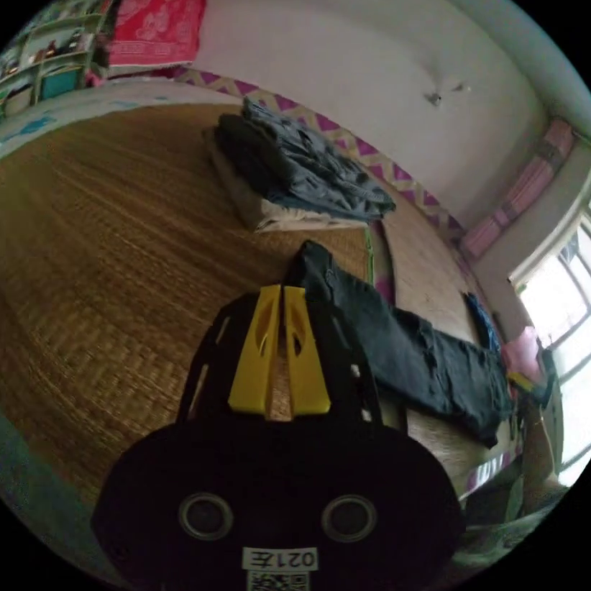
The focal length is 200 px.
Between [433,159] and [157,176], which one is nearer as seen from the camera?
[157,176]

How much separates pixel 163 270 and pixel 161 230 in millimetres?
82

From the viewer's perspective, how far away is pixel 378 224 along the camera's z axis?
791 millimetres

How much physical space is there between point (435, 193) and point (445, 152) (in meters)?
0.529

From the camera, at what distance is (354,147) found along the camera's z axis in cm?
178.9

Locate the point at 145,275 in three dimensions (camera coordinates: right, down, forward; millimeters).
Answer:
(-194, -25, 220)

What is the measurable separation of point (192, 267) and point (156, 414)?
192 millimetres

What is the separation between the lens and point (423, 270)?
771 millimetres

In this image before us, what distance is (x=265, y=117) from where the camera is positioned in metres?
0.340

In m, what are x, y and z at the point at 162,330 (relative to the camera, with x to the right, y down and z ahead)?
(-0.150, 0.041, 0.199)

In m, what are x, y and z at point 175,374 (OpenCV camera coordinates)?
(-0.124, 0.084, 0.183)

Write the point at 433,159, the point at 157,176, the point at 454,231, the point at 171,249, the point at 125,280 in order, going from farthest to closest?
the point at 454,231 → the point at 433,159 → the point at 157,176 → the point at 171,249 → the point at 125,280

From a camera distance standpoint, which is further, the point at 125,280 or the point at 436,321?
the point at 436,321

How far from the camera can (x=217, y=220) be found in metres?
0.333

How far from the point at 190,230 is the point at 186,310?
146mm

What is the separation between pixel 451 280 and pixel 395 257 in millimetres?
662

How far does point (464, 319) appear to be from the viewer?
775mm

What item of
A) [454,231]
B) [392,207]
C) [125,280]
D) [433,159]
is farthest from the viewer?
[454,231]

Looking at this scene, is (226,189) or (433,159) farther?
(433,159)

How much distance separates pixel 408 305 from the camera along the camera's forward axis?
0.519 meters

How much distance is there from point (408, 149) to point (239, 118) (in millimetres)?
2245

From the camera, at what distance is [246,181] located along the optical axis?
0.357 m

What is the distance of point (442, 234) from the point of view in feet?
6.540
